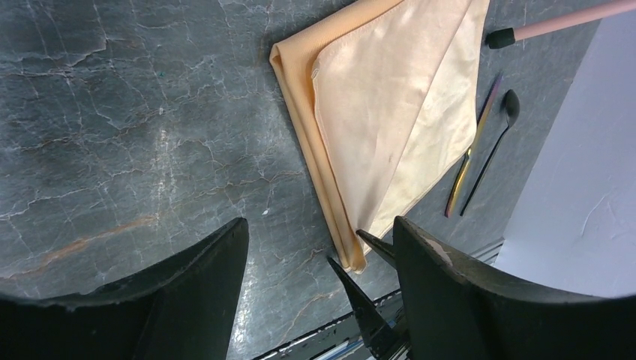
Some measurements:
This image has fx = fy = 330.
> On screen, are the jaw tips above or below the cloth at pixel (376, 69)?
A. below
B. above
A
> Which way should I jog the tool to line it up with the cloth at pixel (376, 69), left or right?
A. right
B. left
A
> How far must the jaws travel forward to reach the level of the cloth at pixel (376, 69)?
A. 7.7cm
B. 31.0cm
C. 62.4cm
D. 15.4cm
D
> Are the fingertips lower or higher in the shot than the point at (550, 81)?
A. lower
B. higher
A
